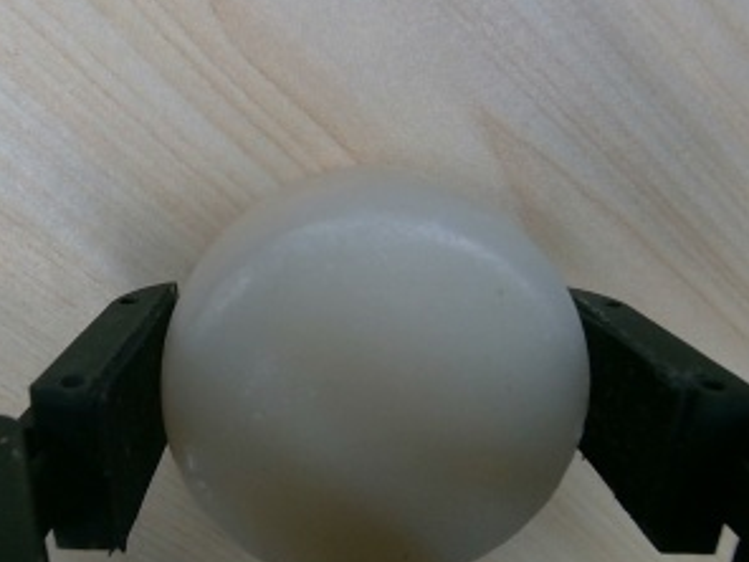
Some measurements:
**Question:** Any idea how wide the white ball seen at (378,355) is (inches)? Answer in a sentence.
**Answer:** The span of the white ball seen at (378,355) from edge to edge is 2.4 inches.

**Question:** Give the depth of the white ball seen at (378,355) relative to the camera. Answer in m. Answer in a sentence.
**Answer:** From the lens, the white ball seen at (378,355) is about 0.074 meters away.

